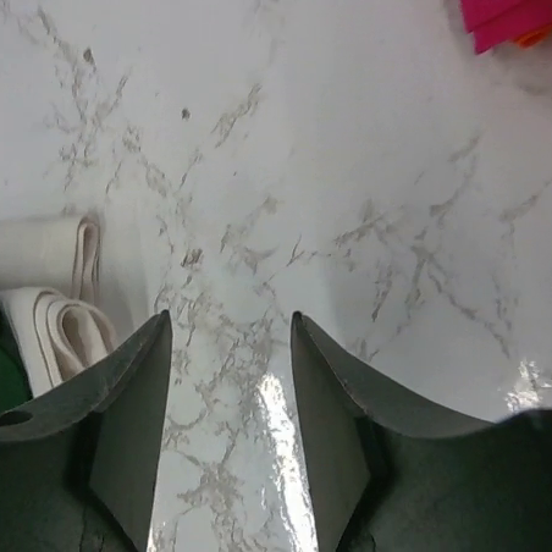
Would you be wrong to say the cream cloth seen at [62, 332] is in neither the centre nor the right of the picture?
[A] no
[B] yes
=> A
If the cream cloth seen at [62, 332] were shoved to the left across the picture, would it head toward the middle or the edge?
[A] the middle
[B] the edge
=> B
